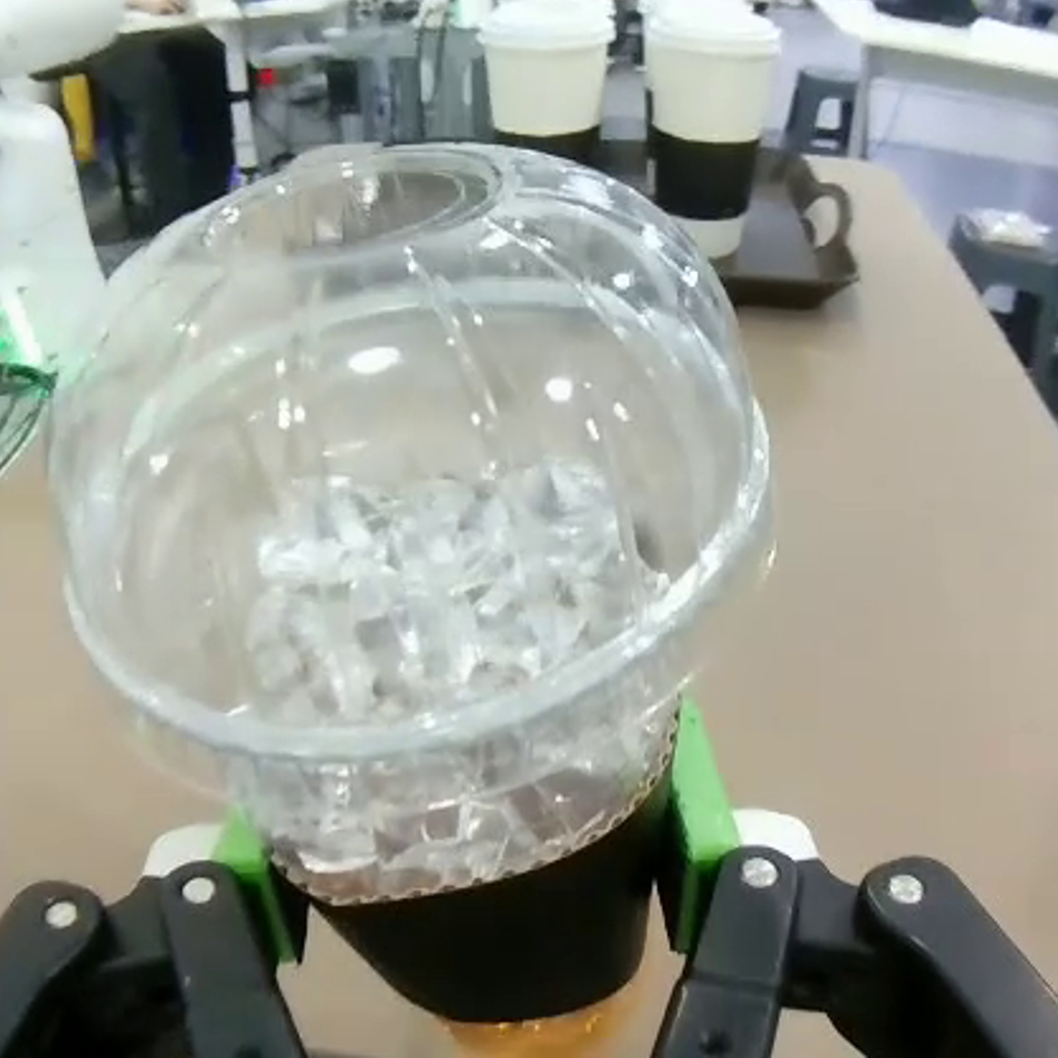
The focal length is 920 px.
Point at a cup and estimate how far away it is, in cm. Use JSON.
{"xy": [709, 57], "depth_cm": 53.8}
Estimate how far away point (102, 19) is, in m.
0.680
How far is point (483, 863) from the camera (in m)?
0.097
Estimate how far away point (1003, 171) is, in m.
3.749
